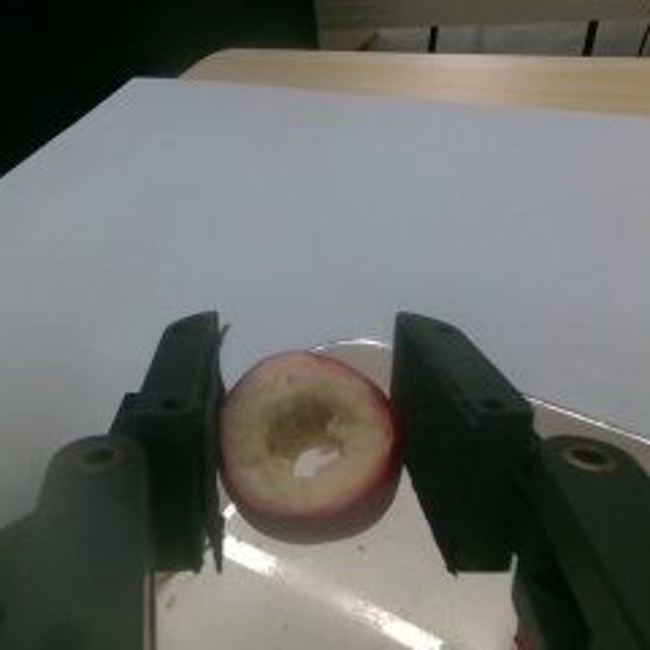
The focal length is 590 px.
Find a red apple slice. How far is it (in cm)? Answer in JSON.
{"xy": [307, 445], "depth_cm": 9.4}
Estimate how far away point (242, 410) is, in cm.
9.3
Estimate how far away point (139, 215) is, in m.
0.351
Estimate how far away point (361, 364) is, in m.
0.213
